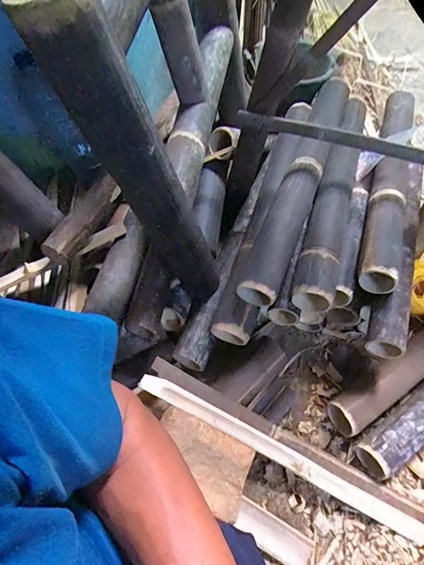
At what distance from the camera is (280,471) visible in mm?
631

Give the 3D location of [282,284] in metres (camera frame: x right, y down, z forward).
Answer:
(0.122, 0.003, 0.614)

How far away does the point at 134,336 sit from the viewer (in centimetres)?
62.3

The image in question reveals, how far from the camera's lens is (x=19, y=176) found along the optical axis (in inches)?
20.64

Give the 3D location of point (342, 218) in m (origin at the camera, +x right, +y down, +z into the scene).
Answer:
(0.242, -0.117, 0.660)

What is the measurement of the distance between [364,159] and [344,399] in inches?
19.67

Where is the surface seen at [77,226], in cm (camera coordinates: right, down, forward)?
(-24.4, -10.1, 64.3)

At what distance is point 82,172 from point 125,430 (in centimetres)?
44.4

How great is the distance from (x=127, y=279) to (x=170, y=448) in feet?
1.242

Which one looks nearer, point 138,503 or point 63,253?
point 138,503

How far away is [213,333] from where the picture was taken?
647 millimetres

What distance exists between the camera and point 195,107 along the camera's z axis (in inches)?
22.78

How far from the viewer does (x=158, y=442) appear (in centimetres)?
30.1

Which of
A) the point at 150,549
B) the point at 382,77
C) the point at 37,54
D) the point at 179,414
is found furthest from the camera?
the point at 382,77

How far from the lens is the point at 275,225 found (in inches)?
25.05

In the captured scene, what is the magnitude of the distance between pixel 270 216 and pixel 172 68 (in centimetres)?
29.1

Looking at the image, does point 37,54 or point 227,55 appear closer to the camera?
point 37,54

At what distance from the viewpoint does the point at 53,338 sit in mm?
231

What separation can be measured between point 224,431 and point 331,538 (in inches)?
9.72

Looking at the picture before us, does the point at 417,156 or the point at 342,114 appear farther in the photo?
the point at 342,114

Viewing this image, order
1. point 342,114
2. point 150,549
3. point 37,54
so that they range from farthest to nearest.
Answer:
1. point 342,114
2. point 37,54
3. point 150,549

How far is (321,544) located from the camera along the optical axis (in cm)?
57.6

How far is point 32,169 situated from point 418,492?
0.810 meters
